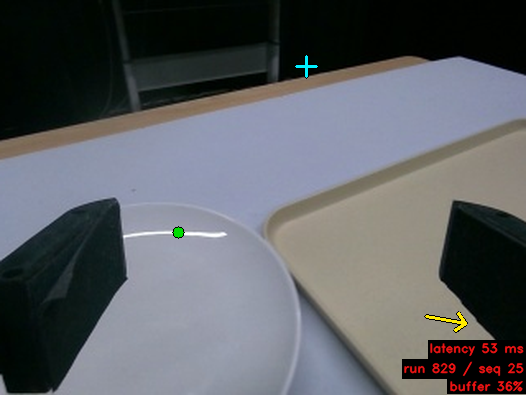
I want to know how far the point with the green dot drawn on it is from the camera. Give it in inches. 10.7 inches
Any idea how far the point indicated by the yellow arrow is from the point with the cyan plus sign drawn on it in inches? 69.3 inches
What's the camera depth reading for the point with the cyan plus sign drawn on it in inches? 71.4 inches
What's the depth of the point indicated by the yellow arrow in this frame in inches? 8.6 inches
